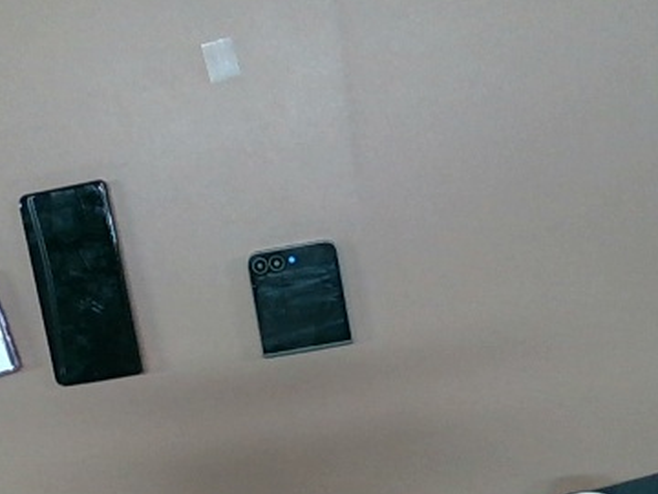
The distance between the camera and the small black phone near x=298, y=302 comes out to 55.9 cm.
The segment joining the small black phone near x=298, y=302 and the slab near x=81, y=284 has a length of 17.3 cm.
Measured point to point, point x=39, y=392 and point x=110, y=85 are 25.4 cm apart.
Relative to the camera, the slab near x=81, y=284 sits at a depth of 54.4 cm.
